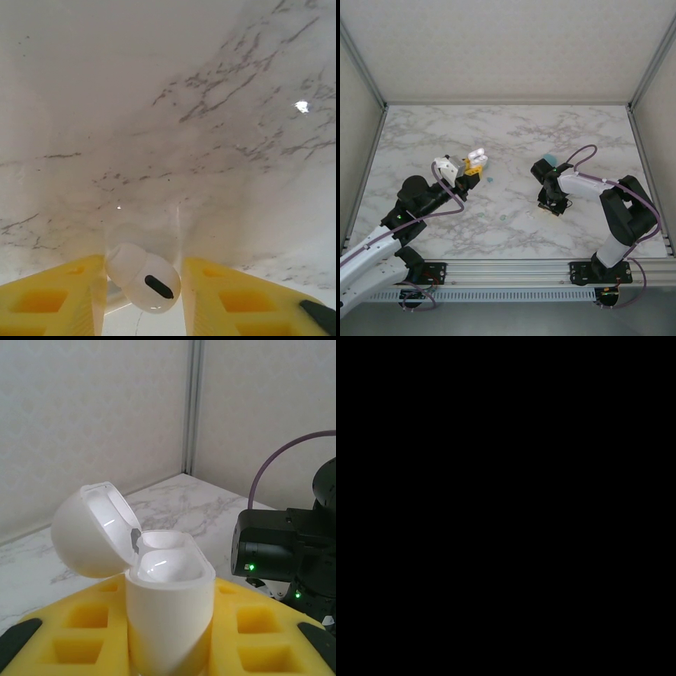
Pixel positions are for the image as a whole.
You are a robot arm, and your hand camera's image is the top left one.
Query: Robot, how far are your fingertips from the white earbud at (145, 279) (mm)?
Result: 6
